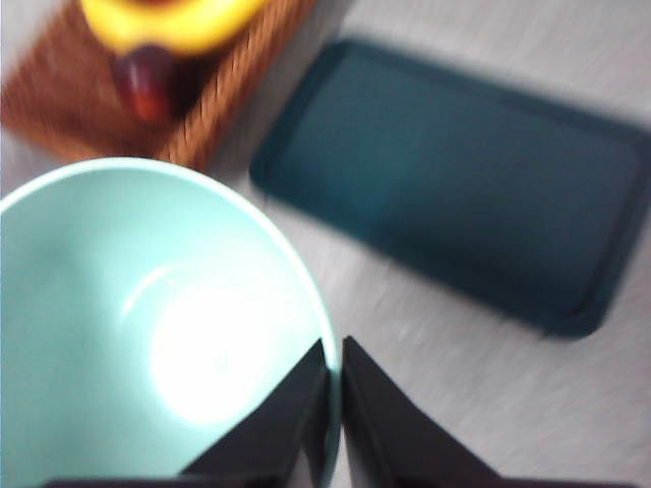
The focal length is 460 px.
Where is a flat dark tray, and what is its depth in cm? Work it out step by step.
Location: (459, 173)
Endpoints: (289, 99), (633, 247)
Span in the image = sqrt((633 - 289)^2 + (247 - 99)^2) = 374 px
Actual span: about 26.5 cm
Distance from the camera = focal length * actual span / span in the image = 460 * 26.5 / 374 = 32.6 cm
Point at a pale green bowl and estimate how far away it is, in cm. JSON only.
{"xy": [154, 325], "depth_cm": 17.2}
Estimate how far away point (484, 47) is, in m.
0.353
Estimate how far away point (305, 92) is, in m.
0.371
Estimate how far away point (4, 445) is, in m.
0.141
